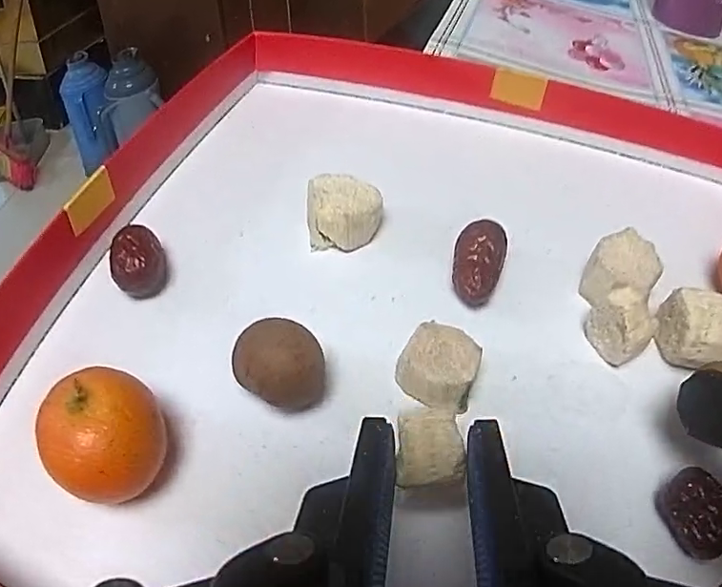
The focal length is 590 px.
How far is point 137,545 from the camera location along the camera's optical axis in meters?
0.129

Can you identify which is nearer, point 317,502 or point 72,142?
point 317,502

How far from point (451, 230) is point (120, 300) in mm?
116

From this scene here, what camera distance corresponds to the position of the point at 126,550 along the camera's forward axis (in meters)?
0.128

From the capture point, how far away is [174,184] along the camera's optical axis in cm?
22.2

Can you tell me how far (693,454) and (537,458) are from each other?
47 mm

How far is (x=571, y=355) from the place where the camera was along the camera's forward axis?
0.167 metres

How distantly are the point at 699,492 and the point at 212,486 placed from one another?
12.3 cm

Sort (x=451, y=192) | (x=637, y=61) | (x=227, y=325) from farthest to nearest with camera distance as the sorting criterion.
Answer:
(x=637, y=61) → (x=451, y=192) → (x=227, y=325)

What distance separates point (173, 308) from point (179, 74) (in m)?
1.449

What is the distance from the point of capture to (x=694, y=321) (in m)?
0.151

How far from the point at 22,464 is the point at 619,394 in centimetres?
17.3

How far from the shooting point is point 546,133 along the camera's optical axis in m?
0.248

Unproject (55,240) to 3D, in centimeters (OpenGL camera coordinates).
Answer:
(-9.9, 1.7, -17.1)

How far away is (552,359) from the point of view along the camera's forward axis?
167 millimetres

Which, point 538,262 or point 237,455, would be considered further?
point 538,262

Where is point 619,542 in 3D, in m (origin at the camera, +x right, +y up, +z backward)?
(0.063, -0.063, -0.128)

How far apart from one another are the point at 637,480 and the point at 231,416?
0.363 feet

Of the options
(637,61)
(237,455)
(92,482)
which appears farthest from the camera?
(637,61)

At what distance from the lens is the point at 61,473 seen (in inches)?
4.72

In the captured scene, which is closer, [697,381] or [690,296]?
[697,381]

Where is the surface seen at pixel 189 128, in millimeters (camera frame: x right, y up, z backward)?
(-73, 68, -233)

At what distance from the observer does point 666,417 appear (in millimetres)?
152
